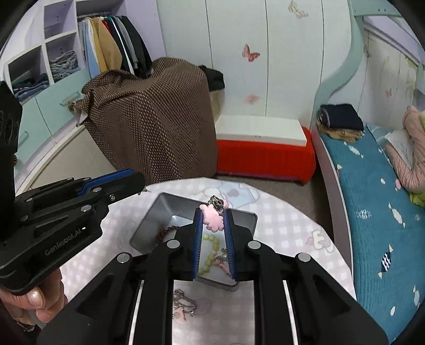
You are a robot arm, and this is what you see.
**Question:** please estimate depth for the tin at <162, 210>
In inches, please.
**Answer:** 9.4 inches

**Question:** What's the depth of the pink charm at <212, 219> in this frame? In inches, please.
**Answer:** 4.9 inches

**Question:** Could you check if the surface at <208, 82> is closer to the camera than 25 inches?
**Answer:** No

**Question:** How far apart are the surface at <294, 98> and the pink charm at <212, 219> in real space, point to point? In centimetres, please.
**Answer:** 120.8 centimetres

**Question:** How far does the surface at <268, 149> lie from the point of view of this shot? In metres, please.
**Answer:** 0.979 metres

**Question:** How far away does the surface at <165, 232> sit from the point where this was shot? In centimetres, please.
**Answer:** 24.8 centimetres

